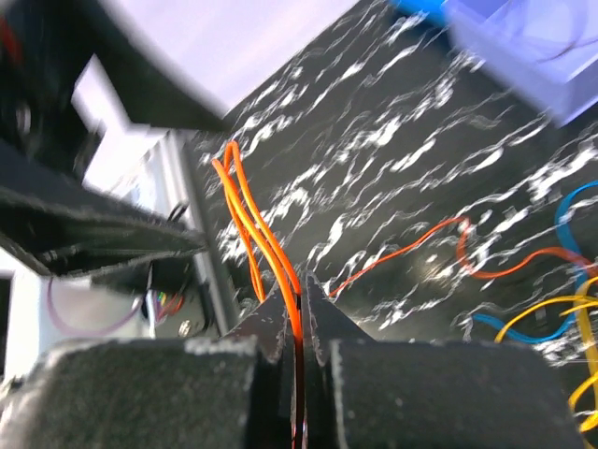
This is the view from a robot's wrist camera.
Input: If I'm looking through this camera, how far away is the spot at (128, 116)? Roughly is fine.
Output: approx. 24 cm
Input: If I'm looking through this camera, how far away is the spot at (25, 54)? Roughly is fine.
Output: approx. 17 cm
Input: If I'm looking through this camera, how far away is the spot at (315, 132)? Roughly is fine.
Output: approx. 53 cm
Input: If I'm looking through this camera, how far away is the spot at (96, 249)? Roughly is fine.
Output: approx. 20 cm
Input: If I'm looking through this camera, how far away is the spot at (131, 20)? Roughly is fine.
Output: approx. 54 cm
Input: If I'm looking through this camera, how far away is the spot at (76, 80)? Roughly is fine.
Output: approx. 20 cm
